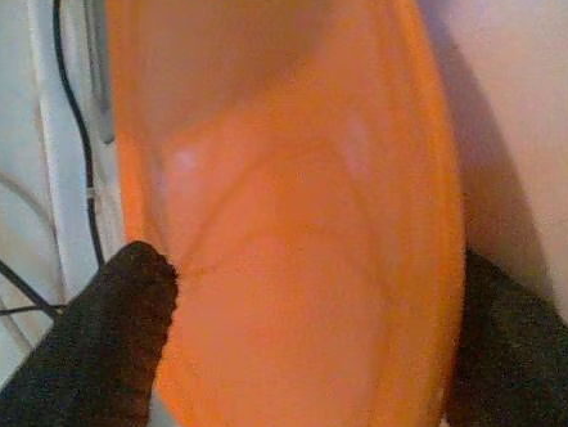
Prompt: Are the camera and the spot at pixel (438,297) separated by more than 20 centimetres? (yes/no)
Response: No.

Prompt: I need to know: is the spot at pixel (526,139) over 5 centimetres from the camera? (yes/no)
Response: Yes.

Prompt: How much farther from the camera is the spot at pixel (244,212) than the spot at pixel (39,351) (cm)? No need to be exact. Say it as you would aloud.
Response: Nine centimetres.

